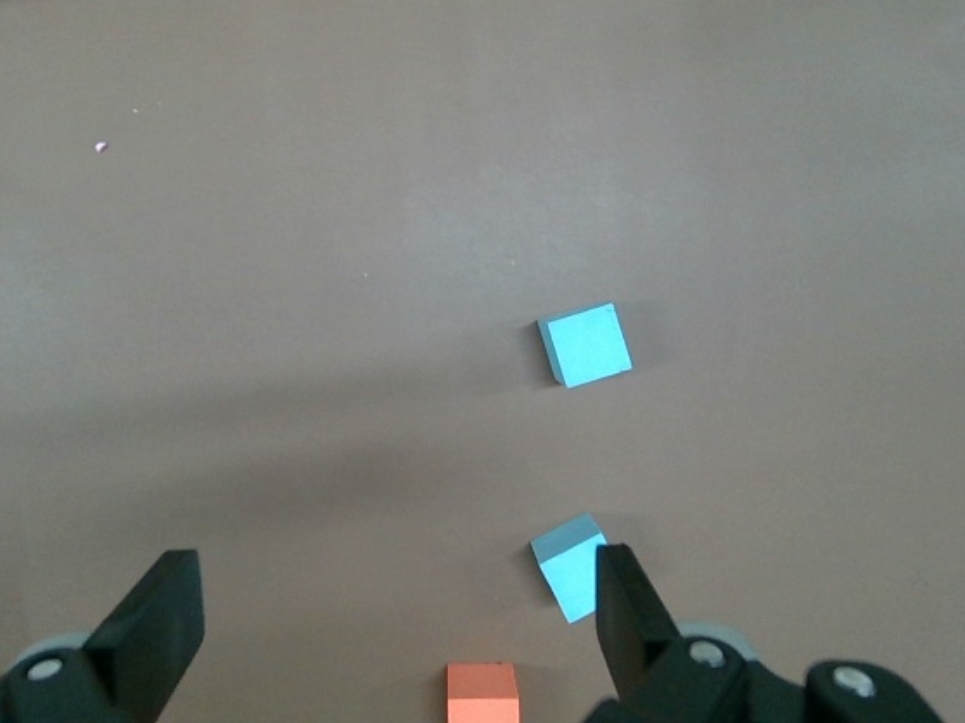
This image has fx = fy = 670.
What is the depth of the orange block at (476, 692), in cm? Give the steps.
True size ≈ 5.9 cm
Edge pixels: (448, 692), (516, 692)
Size in pixels = 516 − 448 = 68 px
Depth = focal length × true size ÷ size in pixels = 670 × 5.9 ÷ 68 = 58.1 cm
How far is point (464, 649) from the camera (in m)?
0.628
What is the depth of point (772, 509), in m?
0.630
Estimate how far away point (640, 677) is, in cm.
11.3
